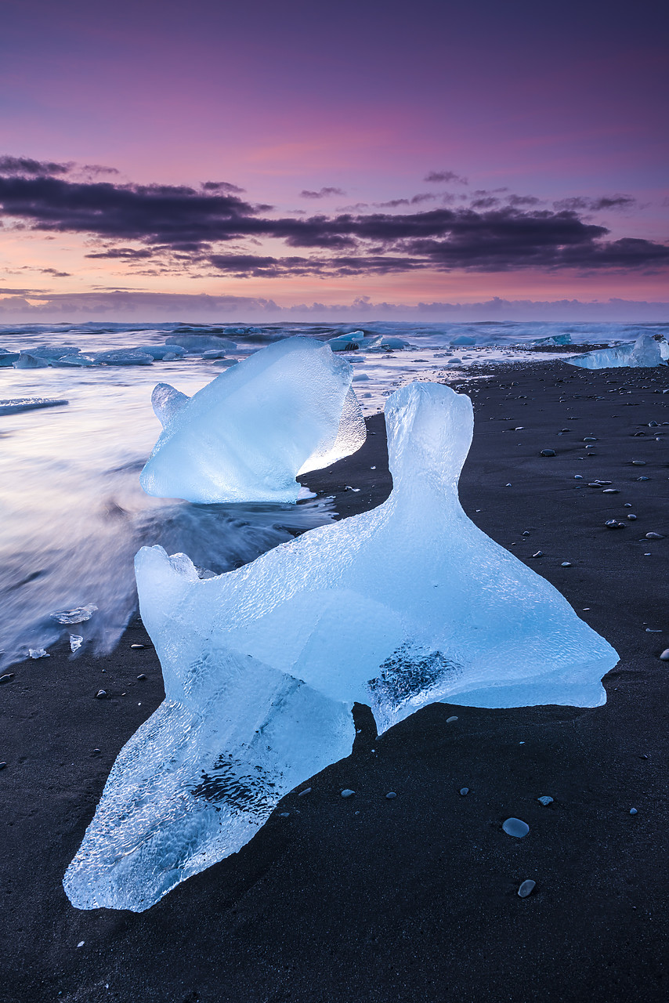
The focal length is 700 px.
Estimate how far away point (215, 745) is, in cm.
115.3
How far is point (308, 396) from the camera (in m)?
2.539
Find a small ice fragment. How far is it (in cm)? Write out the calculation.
Pixel: (256, 426)
Endpoints: (139, 479), (350, 384)
Apparent span = √((350 - 139)² + (479 - 384)²) = 231 px
Physical span ≈ 82.7 cm
Depth = focal length · physical span / apparent span = 700 · 82.7 / 231 = 250.6 cm
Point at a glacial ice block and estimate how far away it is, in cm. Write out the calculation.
Pixel: (321, 660)
Endpoints: (68, 869), (486, 536)
Apparent span = √((486 - 68)² + (869 - 536)²) = 534 px
Physical span ≈ 90.5 cm
Depth = focal length · physical span / apparent span = 700 · 90.5 / 534 = 118.6 cm
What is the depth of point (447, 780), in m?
1.132
